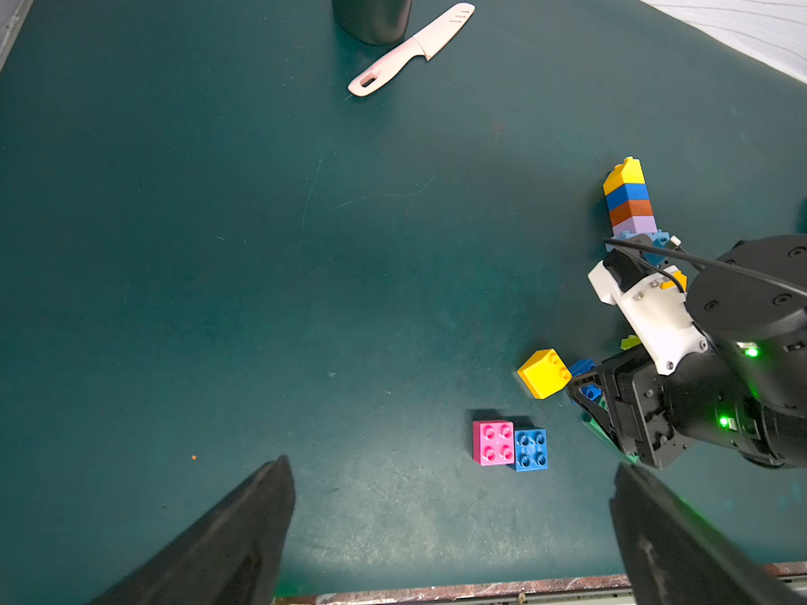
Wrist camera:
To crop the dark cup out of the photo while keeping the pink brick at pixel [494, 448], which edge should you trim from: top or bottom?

Top

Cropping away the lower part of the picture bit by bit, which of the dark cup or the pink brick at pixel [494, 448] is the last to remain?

The dark cup

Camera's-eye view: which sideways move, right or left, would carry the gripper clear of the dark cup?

Right

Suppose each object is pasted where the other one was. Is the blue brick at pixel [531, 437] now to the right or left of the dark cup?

Left

